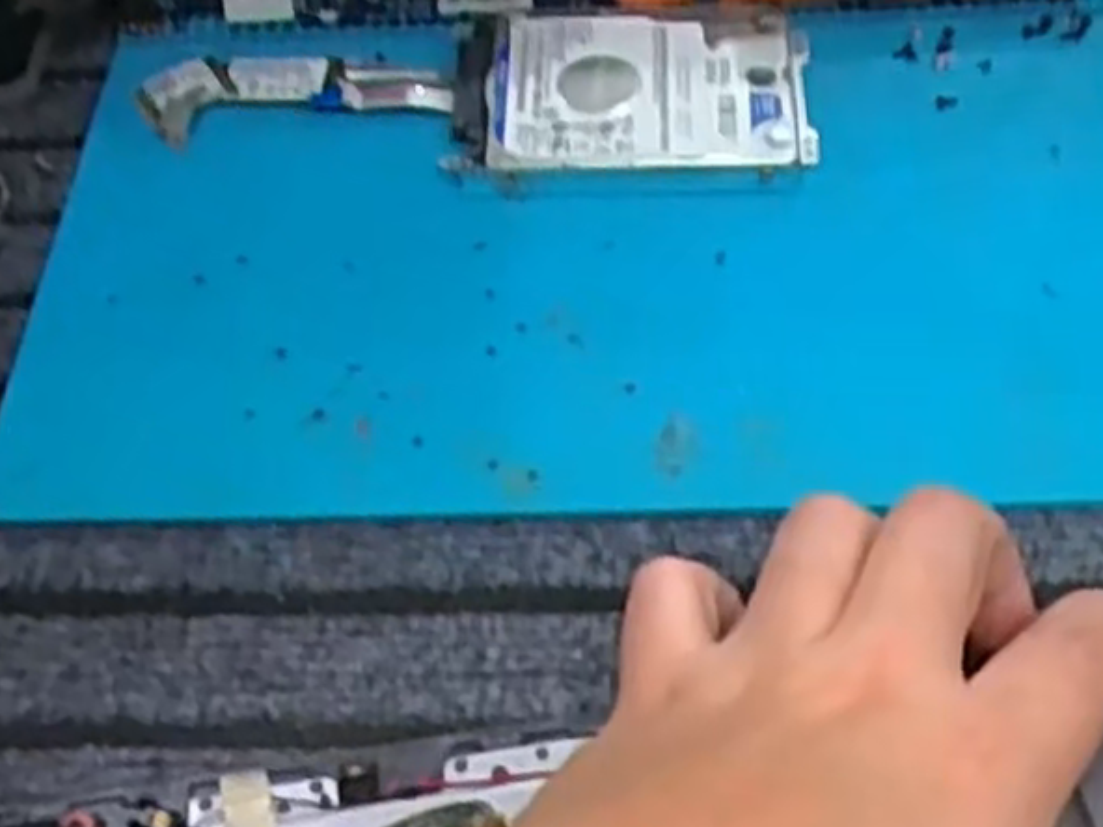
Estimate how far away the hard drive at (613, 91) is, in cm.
44.2
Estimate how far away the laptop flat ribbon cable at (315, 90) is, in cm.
46.0
